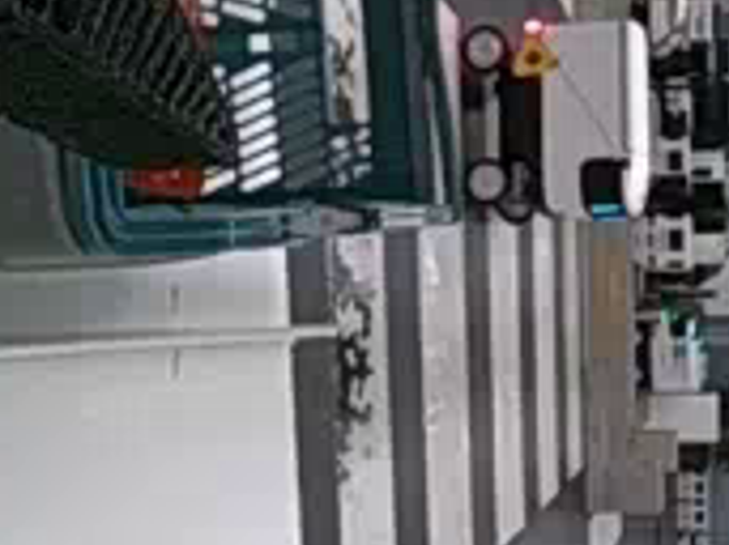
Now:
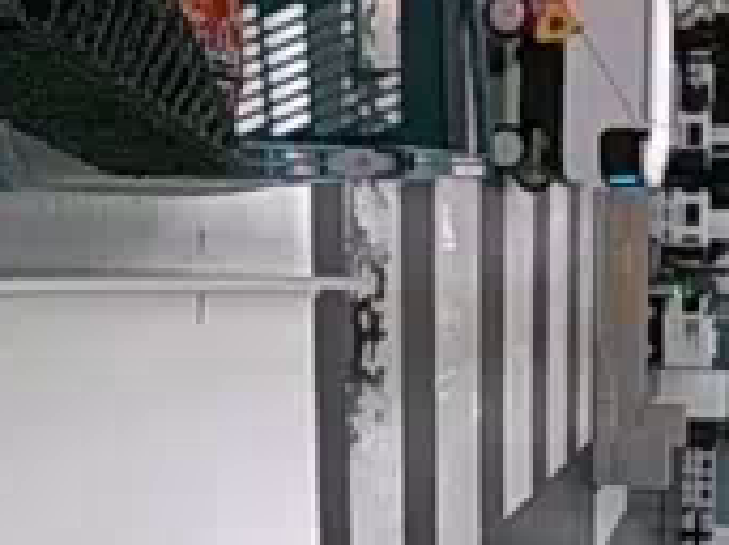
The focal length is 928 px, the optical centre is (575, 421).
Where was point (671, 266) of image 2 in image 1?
[656, 291]
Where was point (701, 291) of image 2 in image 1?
[687, 315]
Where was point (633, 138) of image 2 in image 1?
[613, 168]
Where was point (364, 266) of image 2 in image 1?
[349, 304]
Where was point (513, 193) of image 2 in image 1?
[497, 226]
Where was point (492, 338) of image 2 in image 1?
[480, 370]
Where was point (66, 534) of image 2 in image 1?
out of view
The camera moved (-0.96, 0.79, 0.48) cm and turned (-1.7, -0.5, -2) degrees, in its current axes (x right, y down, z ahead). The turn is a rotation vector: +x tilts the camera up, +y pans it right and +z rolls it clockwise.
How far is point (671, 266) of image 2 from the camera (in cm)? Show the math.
In image 1: (656, 291)
Lens distortion: small
Without the rotation = (656, 291) rotated by (1.7, 0.5, 2) degrees = (670, 266)
Parallax in x = 670 - 671 = -1 px, too small to triangulate
Depth: about 991.3 cm
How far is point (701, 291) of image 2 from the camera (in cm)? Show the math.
In image 1: (687, 315)
Lens distortion: small
Without the rotation = (687, 315) rotated by (1.7, 0.5, 2) degrees = (700, 291)
Parallax in x = 700 - 701 = -1 px, too small to triangulate
Depth: about 958.3 cm
